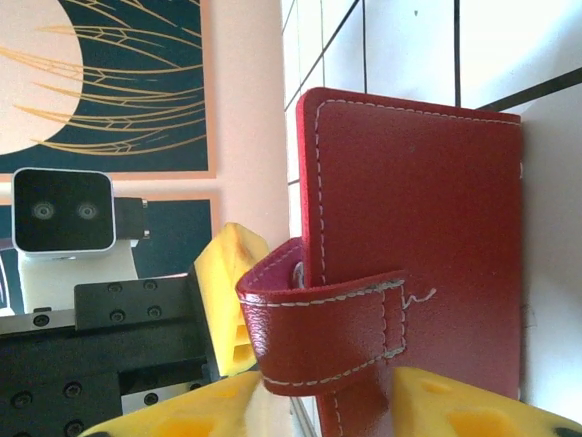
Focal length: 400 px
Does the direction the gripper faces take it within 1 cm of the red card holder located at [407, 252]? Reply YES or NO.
NO
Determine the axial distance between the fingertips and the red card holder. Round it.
The approach depth from the fingertips to the red card holder is about 2 cm.
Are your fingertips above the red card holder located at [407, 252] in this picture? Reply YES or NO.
NO.
